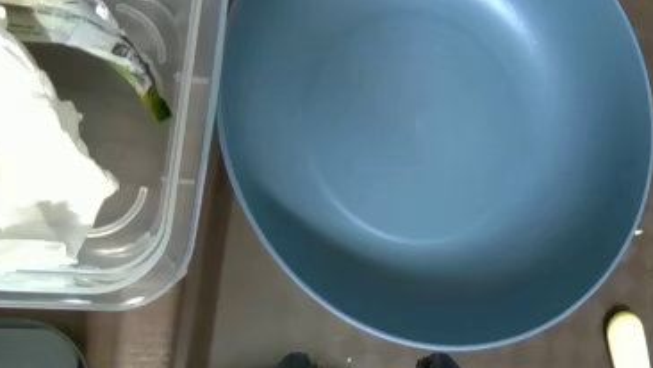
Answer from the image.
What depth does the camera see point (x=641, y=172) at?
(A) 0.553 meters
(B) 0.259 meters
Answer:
(B)
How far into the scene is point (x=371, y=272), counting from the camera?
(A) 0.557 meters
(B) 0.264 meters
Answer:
(B)
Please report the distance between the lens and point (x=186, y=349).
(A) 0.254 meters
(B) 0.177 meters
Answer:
(A)
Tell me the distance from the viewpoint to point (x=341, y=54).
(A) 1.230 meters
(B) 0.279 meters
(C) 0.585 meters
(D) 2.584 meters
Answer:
(B)
